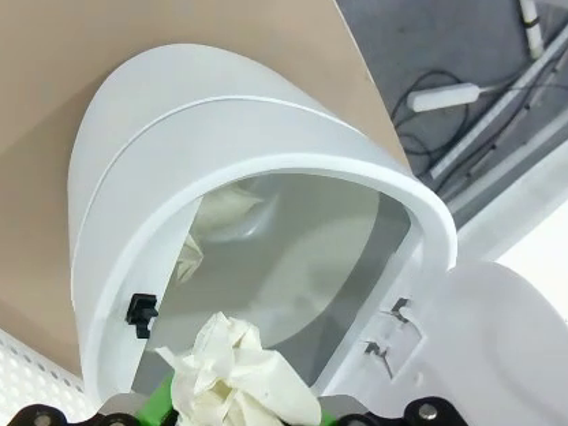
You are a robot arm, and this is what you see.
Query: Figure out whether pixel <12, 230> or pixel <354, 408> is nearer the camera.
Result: pixel <354, 408>
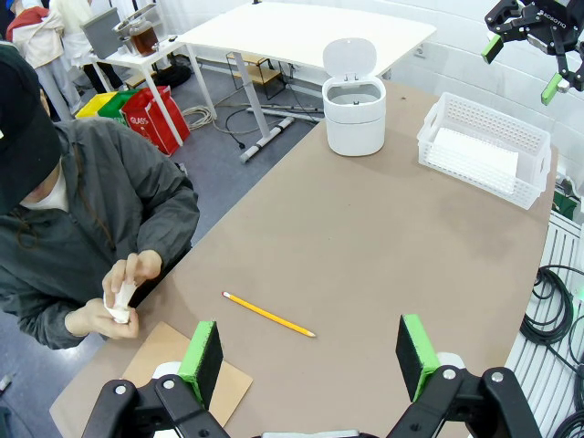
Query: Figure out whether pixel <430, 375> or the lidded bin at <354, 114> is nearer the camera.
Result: pixel <430, 375>
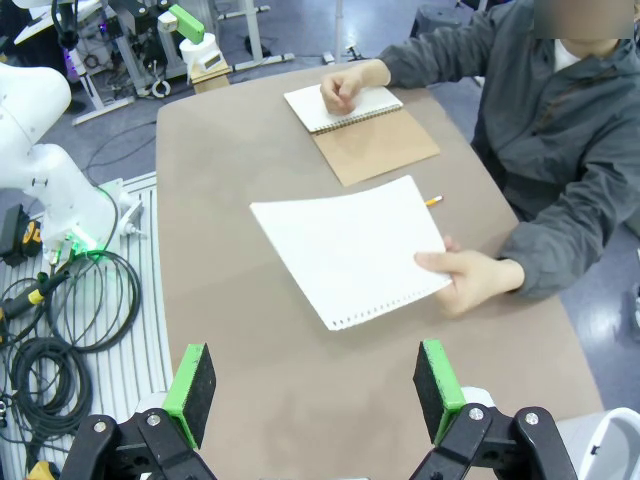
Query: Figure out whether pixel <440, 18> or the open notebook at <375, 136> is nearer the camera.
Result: the open notebook at <375, 136>
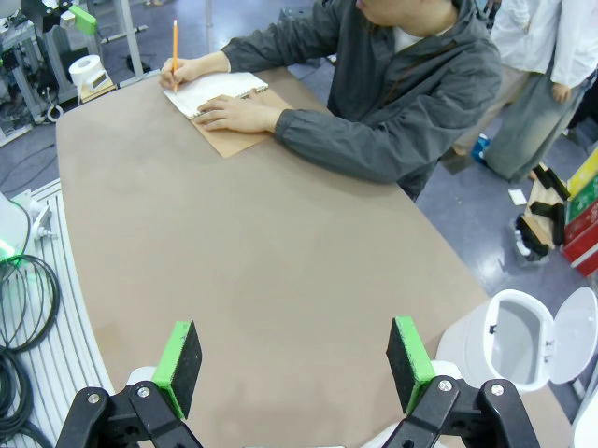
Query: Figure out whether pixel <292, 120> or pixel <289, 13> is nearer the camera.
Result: pixel <292, 120>
